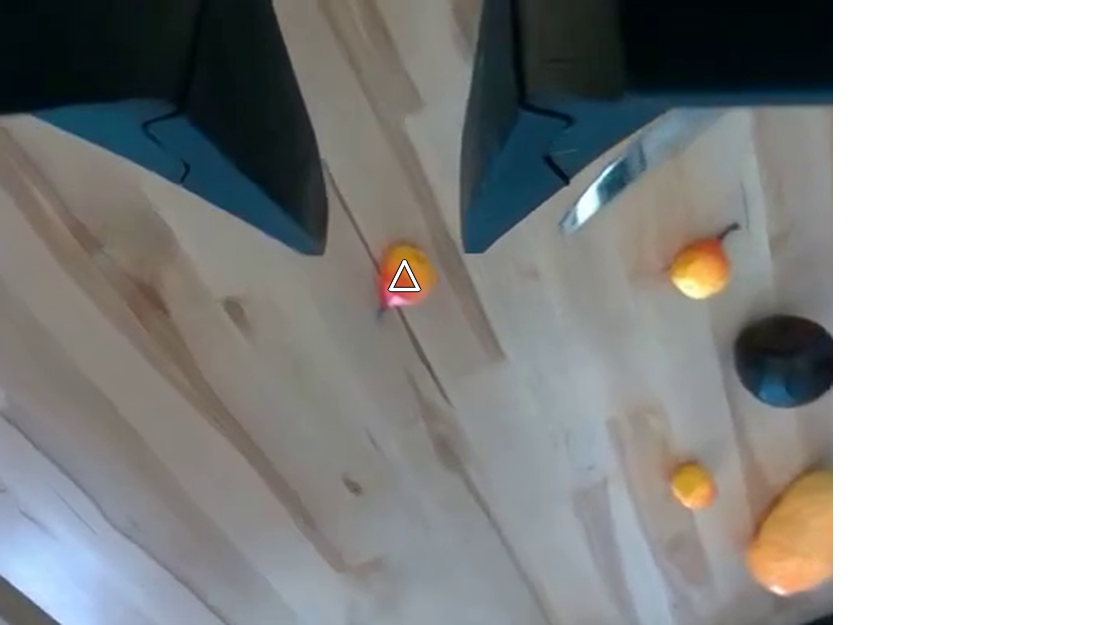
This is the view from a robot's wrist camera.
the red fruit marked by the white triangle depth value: 302 millimetres
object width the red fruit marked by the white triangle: 30 millimetres
